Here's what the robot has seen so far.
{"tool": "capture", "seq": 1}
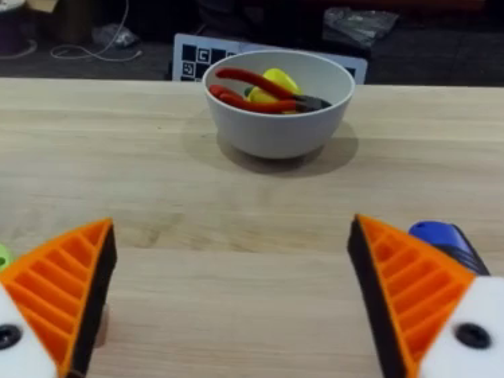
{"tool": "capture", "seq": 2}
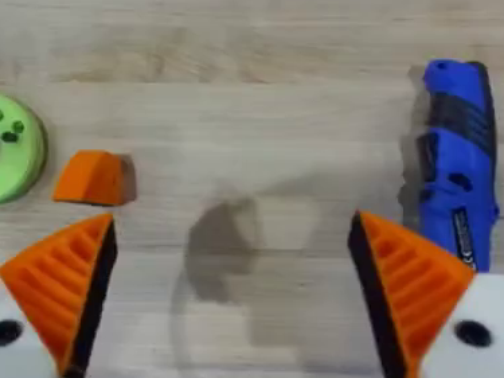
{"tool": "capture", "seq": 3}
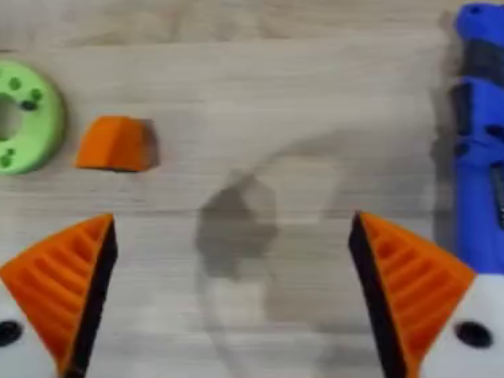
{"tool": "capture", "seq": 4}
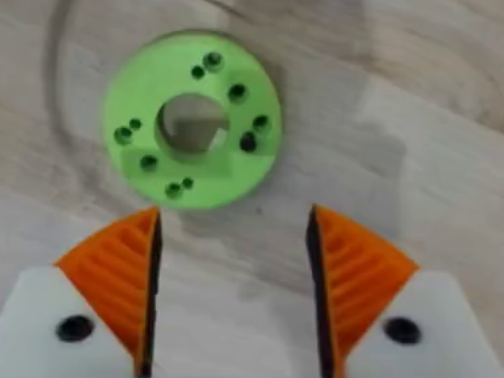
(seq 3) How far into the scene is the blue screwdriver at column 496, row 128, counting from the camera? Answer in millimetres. 336
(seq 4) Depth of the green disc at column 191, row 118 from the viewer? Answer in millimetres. 258
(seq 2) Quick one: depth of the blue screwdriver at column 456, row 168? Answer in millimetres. 352
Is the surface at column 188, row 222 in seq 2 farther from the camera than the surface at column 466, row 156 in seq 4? Yep
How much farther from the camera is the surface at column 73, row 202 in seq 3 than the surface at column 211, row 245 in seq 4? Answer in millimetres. 97
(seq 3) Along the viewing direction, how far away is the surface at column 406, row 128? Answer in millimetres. 376
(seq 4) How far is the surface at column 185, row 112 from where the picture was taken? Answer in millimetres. 256
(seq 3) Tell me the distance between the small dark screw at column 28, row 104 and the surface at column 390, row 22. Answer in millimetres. 278
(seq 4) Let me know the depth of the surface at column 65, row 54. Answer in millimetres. 243
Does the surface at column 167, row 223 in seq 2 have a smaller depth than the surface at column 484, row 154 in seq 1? Yep
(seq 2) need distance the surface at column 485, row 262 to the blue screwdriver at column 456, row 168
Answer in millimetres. 68
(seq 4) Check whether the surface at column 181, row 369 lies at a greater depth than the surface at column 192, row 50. Yep
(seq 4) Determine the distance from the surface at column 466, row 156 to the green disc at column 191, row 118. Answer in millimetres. 154
